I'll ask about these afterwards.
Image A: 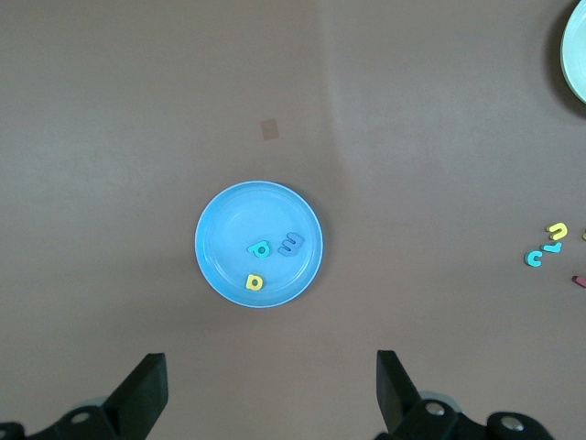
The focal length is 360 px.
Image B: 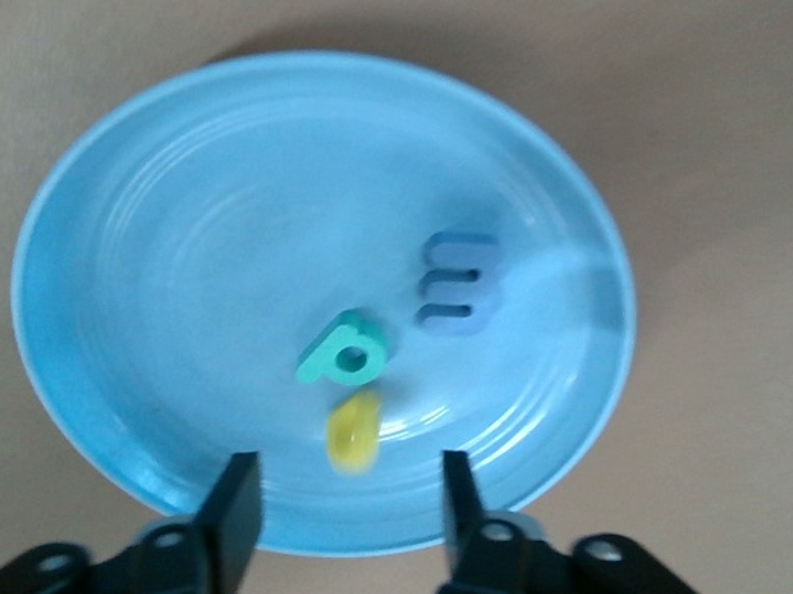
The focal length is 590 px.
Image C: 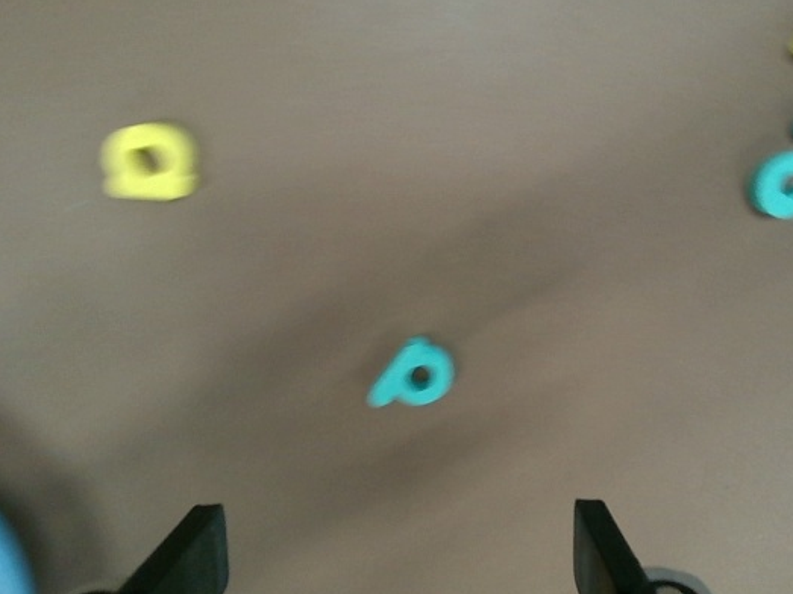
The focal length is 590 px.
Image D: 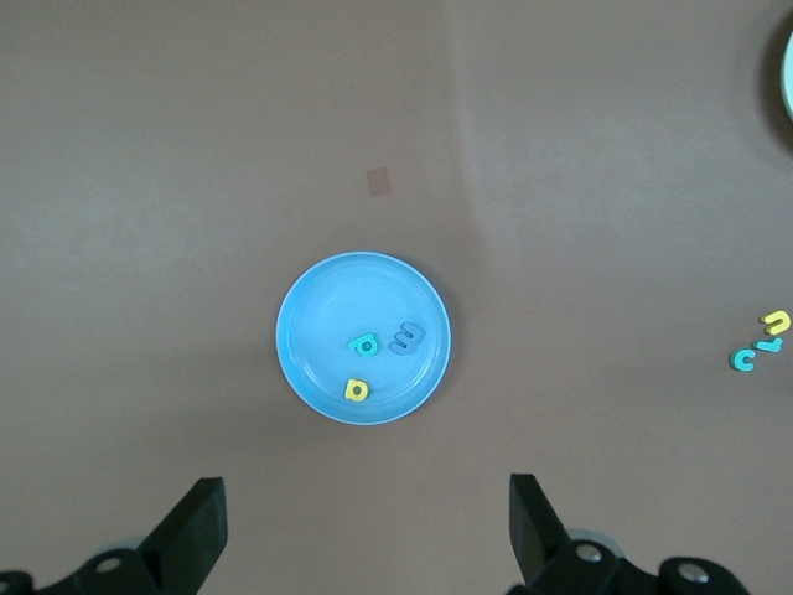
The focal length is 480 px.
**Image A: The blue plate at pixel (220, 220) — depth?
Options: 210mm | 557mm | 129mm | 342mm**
557mm

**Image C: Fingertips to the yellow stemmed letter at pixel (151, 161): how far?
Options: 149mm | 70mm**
149mm

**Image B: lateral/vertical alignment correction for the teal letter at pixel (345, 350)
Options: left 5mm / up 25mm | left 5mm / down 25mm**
left 5mm / up 25mm

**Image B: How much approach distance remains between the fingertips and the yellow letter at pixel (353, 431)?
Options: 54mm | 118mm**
54mm

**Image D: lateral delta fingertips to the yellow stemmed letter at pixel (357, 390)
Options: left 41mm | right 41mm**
left 41mm

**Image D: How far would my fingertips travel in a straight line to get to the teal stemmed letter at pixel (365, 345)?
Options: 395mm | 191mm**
395mm

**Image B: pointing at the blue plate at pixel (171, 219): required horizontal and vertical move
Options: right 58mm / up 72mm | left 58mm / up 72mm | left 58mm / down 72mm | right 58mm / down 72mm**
left 58mm / up 72mm

